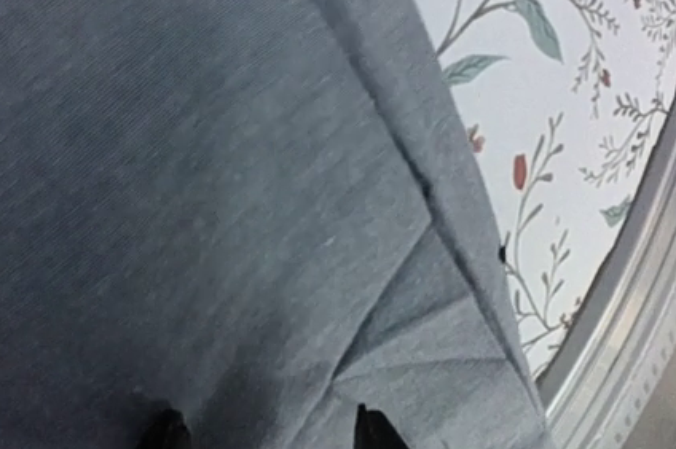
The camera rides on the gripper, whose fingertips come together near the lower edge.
Aligning the claw with the cloth at x=118, y=156 in the gripper's frame takes 25 millimeters to the left and 51 millimeters up.
The camera is separated from the cloth at x=118, y=156 by 85 millimeters.
